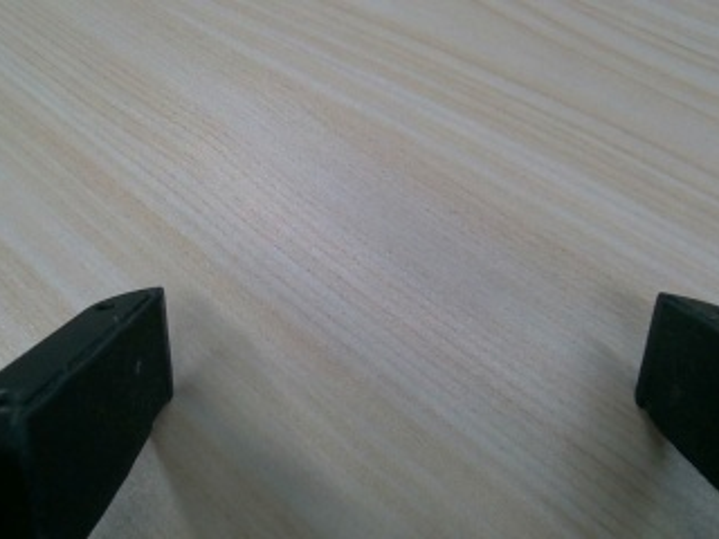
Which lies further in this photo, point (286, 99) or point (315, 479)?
point (286, 99)

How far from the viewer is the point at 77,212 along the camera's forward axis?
11.6 centimetres

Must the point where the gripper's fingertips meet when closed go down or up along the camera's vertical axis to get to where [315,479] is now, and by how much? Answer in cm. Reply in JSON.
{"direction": "down", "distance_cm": 3.2}

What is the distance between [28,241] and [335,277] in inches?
2.86

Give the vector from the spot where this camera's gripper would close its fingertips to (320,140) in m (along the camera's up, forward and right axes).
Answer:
(0.040, 0.014, -0.018)

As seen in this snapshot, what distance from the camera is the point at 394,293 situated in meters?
0.107

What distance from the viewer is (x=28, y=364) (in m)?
0.055

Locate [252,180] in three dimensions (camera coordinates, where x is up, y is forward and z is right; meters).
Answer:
(0.022, 0.120, -0.026)

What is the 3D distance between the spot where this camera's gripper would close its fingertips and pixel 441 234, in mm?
19

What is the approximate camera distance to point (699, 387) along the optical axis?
7.3cm

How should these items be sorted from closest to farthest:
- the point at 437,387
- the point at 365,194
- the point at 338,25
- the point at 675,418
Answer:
the point at 675,418
the point at 437,387
the point at 365,194
the point at 338,25

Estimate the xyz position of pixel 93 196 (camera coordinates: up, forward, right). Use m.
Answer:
(0.018, 0.118, -0.065)

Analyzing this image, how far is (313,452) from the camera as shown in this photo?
92 mm

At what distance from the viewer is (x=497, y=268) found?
110 mm

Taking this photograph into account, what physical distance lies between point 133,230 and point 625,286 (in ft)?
0.370

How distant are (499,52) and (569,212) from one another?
0.056 m

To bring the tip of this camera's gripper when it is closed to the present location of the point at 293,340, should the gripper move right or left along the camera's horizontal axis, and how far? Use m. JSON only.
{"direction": "left", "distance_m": 0.021}

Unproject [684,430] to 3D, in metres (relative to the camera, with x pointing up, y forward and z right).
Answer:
(-0.025, 0.076, 0.051)

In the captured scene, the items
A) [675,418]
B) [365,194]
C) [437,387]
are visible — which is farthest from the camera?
[365,194]

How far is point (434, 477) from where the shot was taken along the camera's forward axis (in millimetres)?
91

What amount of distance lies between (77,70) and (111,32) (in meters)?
0.017

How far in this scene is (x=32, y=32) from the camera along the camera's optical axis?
0.145m

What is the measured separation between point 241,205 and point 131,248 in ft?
0.088

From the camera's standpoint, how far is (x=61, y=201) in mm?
117

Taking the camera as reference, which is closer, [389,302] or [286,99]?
[389,302]

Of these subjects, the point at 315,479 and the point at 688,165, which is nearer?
the point at 315,479

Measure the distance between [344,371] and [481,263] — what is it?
1.55 inches
